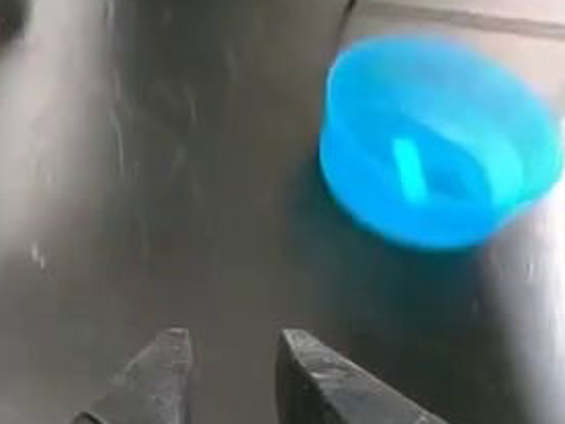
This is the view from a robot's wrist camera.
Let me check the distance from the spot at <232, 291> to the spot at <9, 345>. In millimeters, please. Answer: ~96 mm
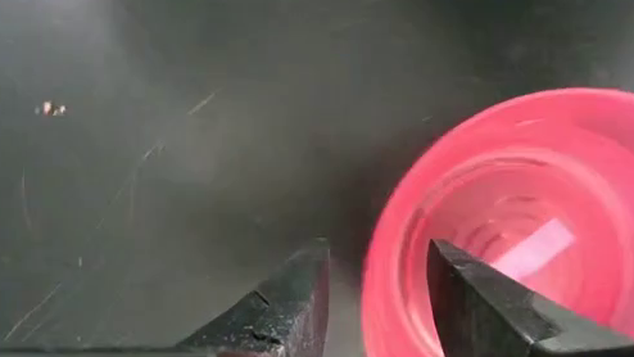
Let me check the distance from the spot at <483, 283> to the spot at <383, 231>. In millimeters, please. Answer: ~78 mm
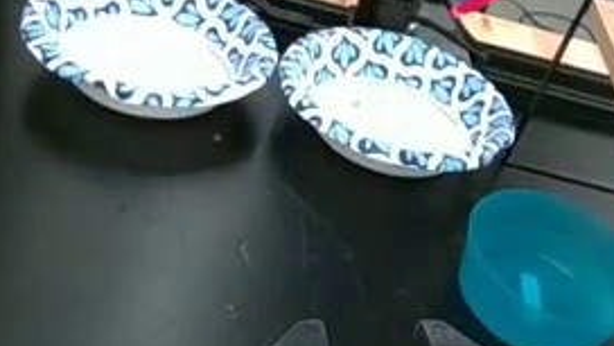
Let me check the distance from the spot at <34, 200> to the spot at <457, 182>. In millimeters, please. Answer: ~301 mm
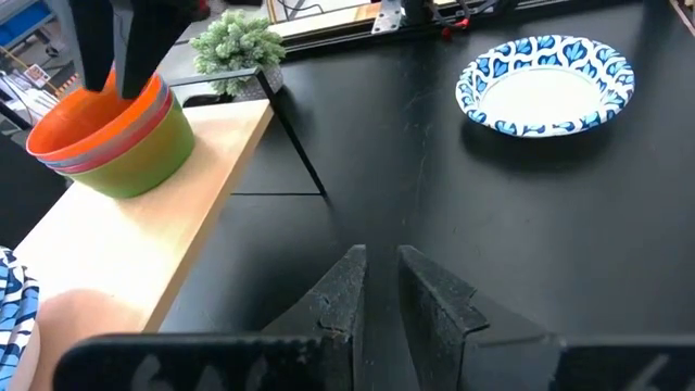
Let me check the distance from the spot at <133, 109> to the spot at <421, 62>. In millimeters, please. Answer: ~453 mm
